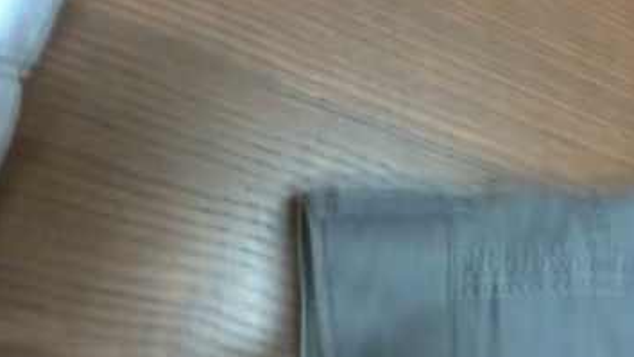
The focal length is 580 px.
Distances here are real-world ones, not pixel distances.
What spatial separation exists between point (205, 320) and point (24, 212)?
5.2 cm

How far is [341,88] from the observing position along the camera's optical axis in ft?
0.589

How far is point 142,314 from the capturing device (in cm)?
15.8

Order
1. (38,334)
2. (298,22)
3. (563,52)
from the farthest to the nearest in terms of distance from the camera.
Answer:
(563,52) > (298,22) > (38,334)

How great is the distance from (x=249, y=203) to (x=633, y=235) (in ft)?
0.452

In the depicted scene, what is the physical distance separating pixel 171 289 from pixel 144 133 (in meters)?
0.042

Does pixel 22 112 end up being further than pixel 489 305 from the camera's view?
No

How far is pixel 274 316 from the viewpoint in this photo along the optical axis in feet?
0.543

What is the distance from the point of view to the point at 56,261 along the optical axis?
0.510 ft

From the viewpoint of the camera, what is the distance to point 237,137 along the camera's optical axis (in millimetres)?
170

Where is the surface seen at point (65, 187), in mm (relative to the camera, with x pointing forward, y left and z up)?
(159, 63, -3)

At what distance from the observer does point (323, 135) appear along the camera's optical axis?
17.6 centimetres

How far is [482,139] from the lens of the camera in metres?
0.189

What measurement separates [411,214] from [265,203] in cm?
4.5

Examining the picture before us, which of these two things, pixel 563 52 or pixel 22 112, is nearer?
pixel 22 112

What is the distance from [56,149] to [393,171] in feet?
0.302

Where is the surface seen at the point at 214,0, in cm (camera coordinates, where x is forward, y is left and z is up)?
(17.5, 2.8, 5.0)

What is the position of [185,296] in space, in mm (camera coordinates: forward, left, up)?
(161, 35, -32)

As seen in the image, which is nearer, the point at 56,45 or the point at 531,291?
the point at 56,45

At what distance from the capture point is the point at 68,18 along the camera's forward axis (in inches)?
6.49

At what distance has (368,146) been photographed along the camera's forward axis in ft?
0.587

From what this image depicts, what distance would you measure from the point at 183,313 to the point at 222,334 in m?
0.012

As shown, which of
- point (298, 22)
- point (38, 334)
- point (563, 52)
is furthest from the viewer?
point (563, 52)
